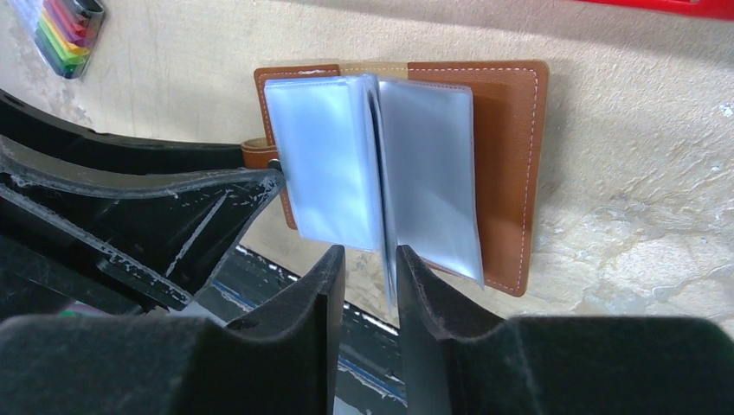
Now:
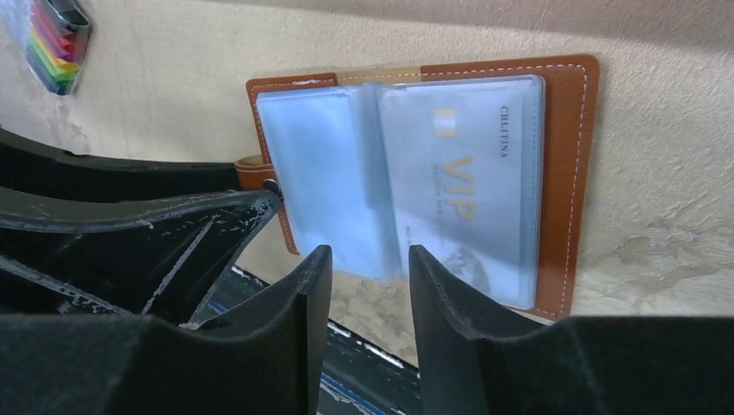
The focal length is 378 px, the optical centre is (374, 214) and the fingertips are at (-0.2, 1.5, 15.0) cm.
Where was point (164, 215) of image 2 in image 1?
[187, 187]
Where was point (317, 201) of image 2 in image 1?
[316, 182]
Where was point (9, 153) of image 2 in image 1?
[44, 128]
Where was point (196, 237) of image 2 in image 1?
[212, 209]
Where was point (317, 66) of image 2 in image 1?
[328, 57]
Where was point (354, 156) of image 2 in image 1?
[352, 141]
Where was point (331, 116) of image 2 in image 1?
[333, 103]
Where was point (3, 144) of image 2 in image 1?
[39, 120]
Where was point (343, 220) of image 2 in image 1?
[339, 199]
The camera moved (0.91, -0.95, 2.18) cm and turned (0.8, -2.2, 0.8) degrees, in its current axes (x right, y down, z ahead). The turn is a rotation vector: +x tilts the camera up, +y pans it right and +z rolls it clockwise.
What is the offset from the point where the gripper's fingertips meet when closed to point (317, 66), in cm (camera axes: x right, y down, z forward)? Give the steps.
In image 1: (328, 57)
Lens distortion: small
With the camera's turn undone = (328, 57) rotated by (-0.8, 2.2, -0.8) degrees = (341, 64)
Shift in x = 341 - 317 = 24 px
Pixels from centre = 341 - 374 = -33 px
Depth = (focal length * move right - pixels from centre * move ahead) / shift = (378 * 0.91 - (-33) * 2.18) / 24 = (343.98 - (-71.94)) / 24 = 415.92 / 24 = 17.3 cm
Right of the camera = (x - centre x) * depth / focal length = (317 - 374) * 17.3 / 378 = -2.6 cm
Down from the camera = (y - centre y) * depth / focal length = (66 - 214) * 17.3 / 378 = -6.8 cm
From the fingertips = (right, down, depth) - fingertips = (-2.6, -6.8, 17.3) - (-0.2, 1.5, 15.0) = (-2.4, -8.3, 2.3) cm
If I closed now, would that point be between the fingertips? no
